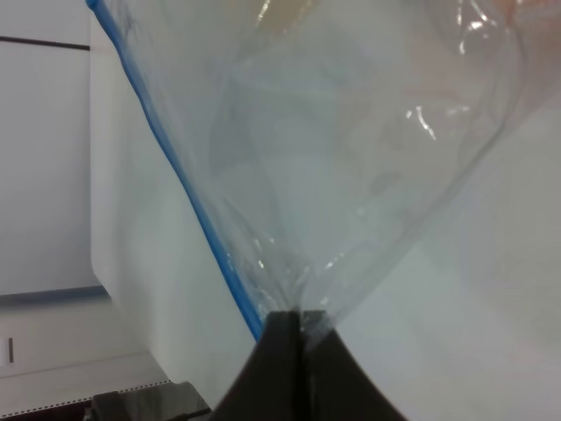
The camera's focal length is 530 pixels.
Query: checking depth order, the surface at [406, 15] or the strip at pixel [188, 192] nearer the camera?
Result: The surface at [406, 15]
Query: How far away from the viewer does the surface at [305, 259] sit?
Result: Roughly 30.9cm
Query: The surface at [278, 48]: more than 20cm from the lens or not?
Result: Yes
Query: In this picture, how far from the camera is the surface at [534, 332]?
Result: Roughly 19.3cm
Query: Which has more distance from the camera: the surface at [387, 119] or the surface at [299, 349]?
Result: The surface at [387, 119]
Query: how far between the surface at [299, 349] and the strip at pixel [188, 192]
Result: Roughly 36.1cm
